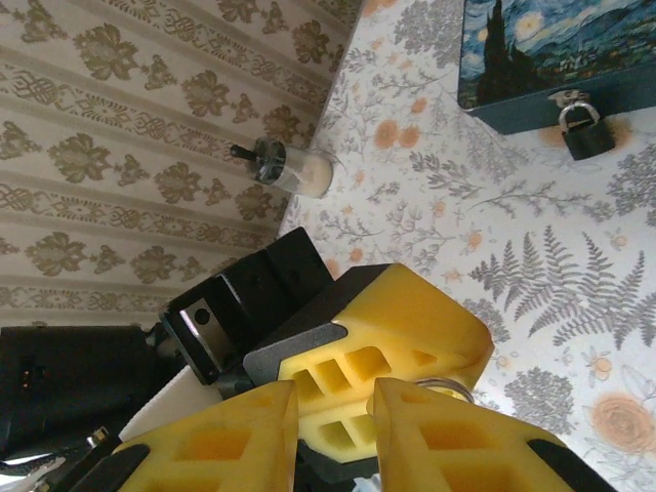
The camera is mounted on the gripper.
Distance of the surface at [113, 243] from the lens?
About 600 mm.
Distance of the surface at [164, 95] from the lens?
About 563 mm.
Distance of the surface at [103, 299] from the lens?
About 622 mm.
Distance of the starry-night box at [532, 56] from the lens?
About 316 mm.
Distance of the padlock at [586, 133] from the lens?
About 324 mm.
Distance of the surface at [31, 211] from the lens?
About 524 mm.
